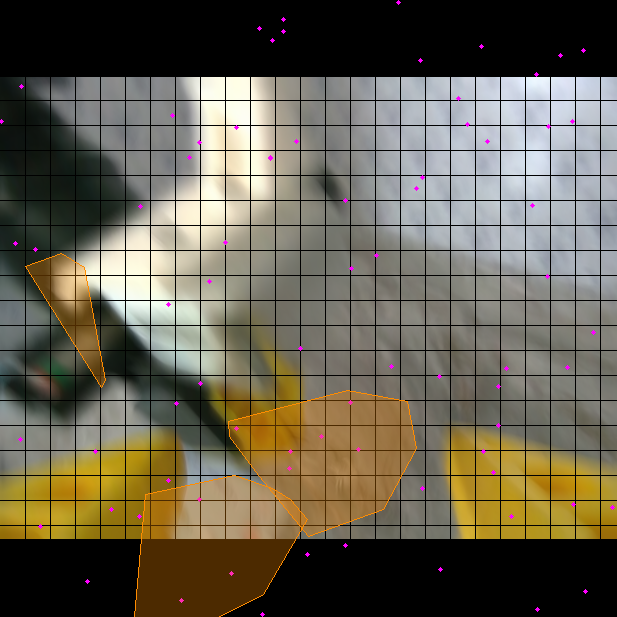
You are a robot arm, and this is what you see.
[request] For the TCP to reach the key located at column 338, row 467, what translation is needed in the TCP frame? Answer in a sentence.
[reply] Your fingertips get to the key located at column 338, row 467 if you move the hand 2.6 centimetres to the right, 23.6 centimetres down and 19.9 centimetres forward.
